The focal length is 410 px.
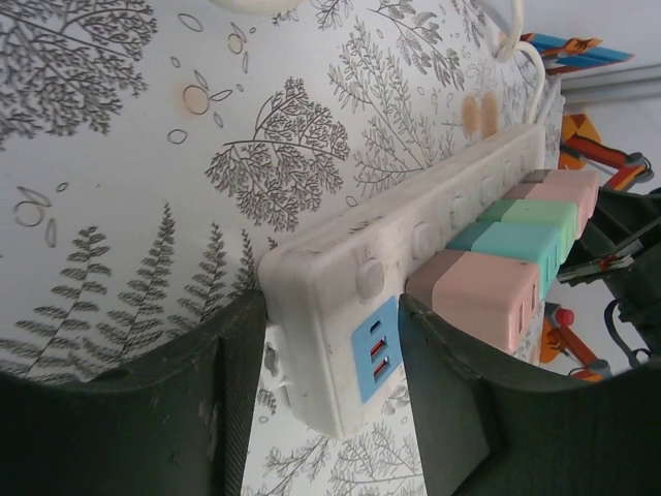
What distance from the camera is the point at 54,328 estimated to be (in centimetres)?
10.2

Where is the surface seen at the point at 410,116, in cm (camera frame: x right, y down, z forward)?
(4.7, -7.4, 22.4)

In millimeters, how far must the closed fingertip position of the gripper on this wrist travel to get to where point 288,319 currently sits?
18

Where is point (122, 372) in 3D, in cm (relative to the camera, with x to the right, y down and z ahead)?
(-3.8, 2.3, 7.6)

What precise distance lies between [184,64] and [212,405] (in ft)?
0.32

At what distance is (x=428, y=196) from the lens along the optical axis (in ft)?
0.61

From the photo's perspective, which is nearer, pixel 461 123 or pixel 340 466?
pixel 340 466

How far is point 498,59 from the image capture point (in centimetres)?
32.1

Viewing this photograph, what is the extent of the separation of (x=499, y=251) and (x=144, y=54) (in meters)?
0.16

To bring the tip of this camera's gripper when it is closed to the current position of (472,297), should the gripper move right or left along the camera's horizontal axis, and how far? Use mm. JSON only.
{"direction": "right", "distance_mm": 56}

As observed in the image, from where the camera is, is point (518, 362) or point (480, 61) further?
point (480, 61)

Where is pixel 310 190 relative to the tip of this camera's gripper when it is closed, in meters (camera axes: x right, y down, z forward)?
(-0.008, -0.043, 0.019)

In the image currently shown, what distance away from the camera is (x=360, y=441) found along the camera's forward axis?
0.722 feet

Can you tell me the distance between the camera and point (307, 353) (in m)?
0.14

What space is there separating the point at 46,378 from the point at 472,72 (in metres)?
0.30

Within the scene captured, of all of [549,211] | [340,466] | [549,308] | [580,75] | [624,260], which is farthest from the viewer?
[549,308]

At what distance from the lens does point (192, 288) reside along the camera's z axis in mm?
131

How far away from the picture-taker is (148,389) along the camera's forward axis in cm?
6.1

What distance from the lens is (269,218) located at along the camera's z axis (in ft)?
0.50

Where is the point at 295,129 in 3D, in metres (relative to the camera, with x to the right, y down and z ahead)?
(-0.012, -0.047, 0.159)

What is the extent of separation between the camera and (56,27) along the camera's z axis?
0.10 meters

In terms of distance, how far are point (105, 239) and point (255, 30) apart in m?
0.09

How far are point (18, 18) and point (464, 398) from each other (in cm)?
12.4

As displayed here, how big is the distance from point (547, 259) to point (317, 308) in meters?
0.12

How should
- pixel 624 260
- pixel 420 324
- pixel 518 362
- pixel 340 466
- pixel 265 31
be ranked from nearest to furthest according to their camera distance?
pixel 518 362 < pixel 420 324 < pixel 265 31 < pixel 340 466 < pixel 624 260

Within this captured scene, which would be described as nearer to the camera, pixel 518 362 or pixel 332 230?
pixel 518 362

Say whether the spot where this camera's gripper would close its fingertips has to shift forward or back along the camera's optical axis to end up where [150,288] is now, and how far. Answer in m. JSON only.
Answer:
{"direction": "back", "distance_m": 0.029}
